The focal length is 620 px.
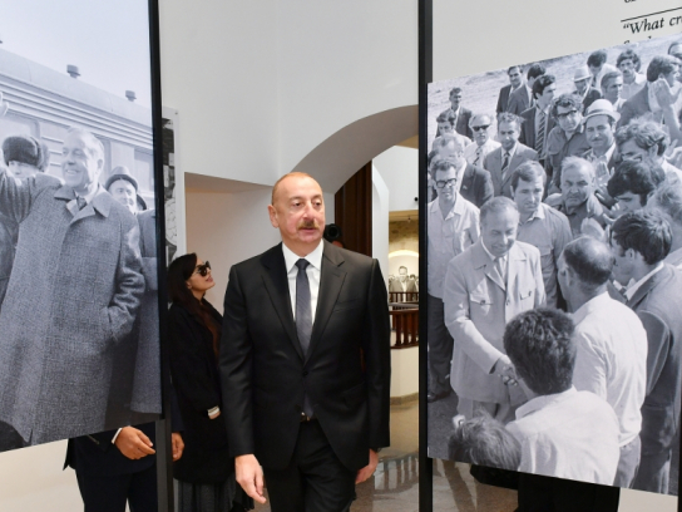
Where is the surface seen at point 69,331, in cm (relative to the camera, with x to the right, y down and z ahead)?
(-85, 24, 196)

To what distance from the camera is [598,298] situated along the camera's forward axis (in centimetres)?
212

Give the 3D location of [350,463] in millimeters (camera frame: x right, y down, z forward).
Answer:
(34, 748, 2228)

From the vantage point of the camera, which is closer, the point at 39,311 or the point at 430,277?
the point at 39,311

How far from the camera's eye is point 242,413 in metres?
2.24

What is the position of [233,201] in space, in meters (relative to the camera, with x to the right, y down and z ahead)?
(-0.87, -0.44, 5.03)

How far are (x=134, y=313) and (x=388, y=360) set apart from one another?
933mm

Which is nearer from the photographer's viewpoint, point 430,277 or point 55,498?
point 430,277

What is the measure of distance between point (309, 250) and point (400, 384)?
606 centimetres

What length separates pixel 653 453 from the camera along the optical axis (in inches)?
80.3

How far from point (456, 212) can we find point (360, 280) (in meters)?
0.46

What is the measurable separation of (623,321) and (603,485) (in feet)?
2.19

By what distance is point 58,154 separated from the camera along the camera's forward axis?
1956mm

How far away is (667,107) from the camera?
2.02 metres

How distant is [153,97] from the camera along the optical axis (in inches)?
88.4

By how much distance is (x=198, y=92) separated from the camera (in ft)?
13.5

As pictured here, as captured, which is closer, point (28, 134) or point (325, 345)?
point (28, 134)

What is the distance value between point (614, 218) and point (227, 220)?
11.7 feet

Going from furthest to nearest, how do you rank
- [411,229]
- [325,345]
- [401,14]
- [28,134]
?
[411,229]
[401,14]
[325,345]
[28,134]

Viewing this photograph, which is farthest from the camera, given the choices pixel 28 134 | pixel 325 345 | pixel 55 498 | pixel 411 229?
pixel 411 229

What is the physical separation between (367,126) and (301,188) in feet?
7.67

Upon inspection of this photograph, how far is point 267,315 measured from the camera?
2283 mm

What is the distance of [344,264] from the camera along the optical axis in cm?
235
